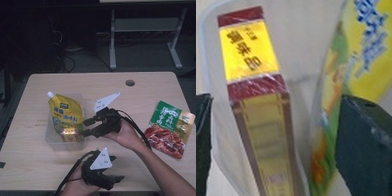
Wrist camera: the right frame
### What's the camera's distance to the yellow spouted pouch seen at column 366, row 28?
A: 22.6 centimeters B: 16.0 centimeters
B

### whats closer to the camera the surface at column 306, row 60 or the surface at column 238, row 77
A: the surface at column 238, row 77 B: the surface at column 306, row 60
A

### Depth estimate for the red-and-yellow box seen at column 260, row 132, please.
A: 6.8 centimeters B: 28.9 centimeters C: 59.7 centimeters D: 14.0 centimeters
D

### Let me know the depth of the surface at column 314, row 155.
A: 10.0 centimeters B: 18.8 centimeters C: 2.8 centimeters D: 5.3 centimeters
B

